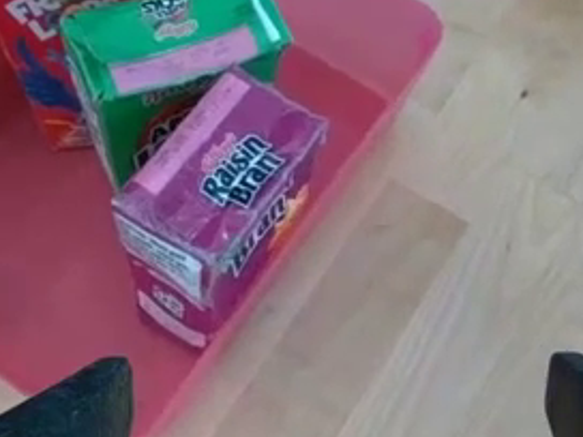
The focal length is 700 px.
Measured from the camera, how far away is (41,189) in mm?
360

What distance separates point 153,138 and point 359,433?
0.16m

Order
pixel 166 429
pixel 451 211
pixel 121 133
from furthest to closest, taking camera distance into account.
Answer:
pixel 451 211
pixel 166 429
pixel 121 133

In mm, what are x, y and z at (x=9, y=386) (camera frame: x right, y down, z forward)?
(-132, 78, 314)

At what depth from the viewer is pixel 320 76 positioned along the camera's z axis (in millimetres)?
402

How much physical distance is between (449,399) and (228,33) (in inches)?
7.67

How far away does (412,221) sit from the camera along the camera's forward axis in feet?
1.21

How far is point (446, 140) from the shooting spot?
0.39 metres

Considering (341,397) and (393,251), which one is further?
(393,251)

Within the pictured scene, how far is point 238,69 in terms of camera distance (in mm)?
251

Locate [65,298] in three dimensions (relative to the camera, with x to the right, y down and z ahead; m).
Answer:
(-0.111, 0.040, 0.335)

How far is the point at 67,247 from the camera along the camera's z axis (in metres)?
0.35

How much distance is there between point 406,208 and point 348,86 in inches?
3.18

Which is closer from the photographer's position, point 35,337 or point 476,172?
point 35,337

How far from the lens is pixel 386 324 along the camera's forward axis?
0.34m

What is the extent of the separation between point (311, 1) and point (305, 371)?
19.9 centimetres

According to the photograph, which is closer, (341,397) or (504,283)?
(341,397)

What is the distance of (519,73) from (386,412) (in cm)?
21.7

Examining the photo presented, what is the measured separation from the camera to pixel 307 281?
1.144 ft

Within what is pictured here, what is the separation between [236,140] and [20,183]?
0.564 ft

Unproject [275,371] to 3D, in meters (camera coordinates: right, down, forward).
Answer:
(-0.008, 0.073, 0.327)

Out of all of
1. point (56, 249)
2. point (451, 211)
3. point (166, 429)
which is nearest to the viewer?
point (166, 429)

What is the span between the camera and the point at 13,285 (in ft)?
1.10
